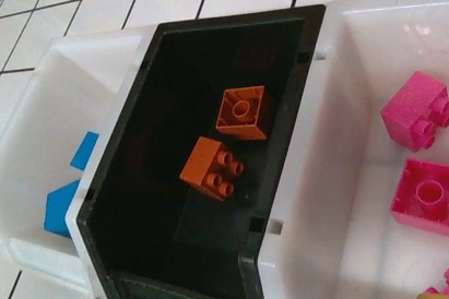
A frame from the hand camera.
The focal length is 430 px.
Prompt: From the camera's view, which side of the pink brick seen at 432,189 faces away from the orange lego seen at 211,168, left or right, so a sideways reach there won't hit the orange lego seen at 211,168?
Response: right

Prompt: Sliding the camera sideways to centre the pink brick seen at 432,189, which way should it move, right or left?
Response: right

